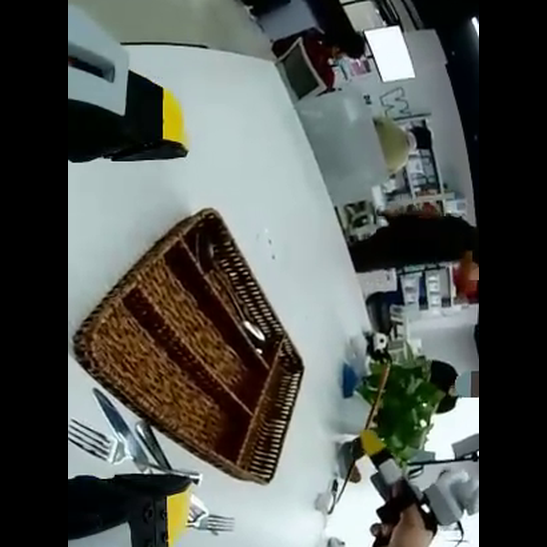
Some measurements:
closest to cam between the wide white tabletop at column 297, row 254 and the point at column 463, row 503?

the point at column 463, row 503

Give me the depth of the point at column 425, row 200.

4.650 metres

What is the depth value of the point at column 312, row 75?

1.480 metres

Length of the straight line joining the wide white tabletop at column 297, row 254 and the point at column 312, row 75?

1.460 metres

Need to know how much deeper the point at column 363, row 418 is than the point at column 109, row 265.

0.481 metres

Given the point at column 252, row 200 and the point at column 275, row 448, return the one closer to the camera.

the point at column 275, row 448

